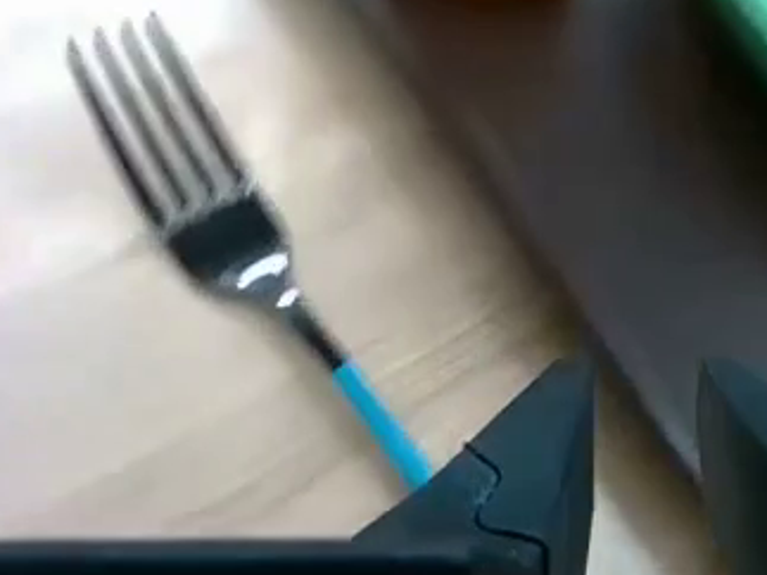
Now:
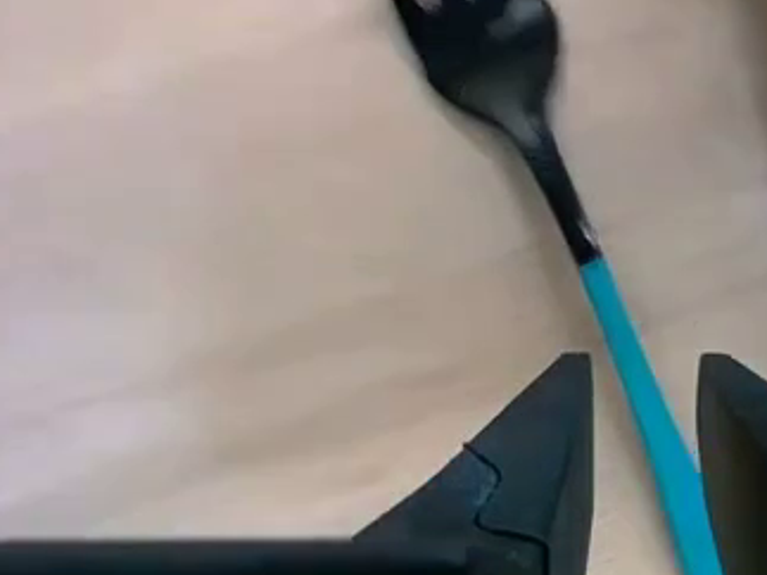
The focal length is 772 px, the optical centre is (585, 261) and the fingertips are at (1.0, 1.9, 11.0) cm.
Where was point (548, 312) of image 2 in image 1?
[318, 425]
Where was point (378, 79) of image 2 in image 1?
[151, 288]
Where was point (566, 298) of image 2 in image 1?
[330, 411]
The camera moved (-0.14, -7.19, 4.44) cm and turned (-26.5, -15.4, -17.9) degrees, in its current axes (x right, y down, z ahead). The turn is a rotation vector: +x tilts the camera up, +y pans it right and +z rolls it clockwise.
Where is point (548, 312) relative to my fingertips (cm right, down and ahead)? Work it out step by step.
Same point in image 1: (318, 425)
Lens distortion: small
With the camera's turn undone = (318, 425) rotated by (26.5, 15.4, 17.9) degrees = (551, 9)
Parallax in y = 9 - 312 = -303 px
Pixels from centre = 9 - 261 = -252 px
Depth = (focal length * move down - pixels from centre * move ahead) / parallax = (772 * (-7.19) - (-252) * 4.44) / (-303) = (-5550.68 - (-1118.88)) / (-303) = -4431.8 / (-303) = 14.6 cm
Right of the camera = (x - centre x) * depth / focal length = (548 - 585) * 14.6 / 772 = -0.7 cm
Down from the camera = (y - centre y) * depth / focal length = (312 - 261) * 14.6 / 772 = 1.0 cm
From the fingertips = (right, down, depth) - fingertips = (-0.7, 1.0, 14.6) - (1.0, 1.9, 11.0) = (-1.7, -0.9, 3.6) cm
Between the fingers? no
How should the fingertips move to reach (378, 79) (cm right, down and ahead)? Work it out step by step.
Same point in image 1: (151, 288)
Lens distortion: small
With the camera's turn undone = (151, 288) rotated by (26.5, 15.4, 17.9) degrees = (426, -181)
Parallax in y = -181 - 79 = -260 px
Pixels from centre = -181 - 261 = -442 px
Depth = (focal length * move down - pixels from centre * move ahead) / parallax = (772 * (-7.19) - (-442) * 4.44) / (-260) = (-5550.68 - (-1962.48)) / (-260) = -3588.2 / (-260) = 13.8 cm
Right of the camera = (x - centre x) * depth / focal length = (378 - 585) * 13.8 / 772 = -3.7 cm
Down from the camera = (y - centre y) * depth / focal length = (79 - 261) * 13.8 / 772 = -3.3 cm
From the fingertips = (right, down, depth) - fingertips = (-3.7, -3.3, 13.8) - (1.0, 1.9, 11.0) = (-4.7, -5.2, 2.8) cm
Between the fingers? no
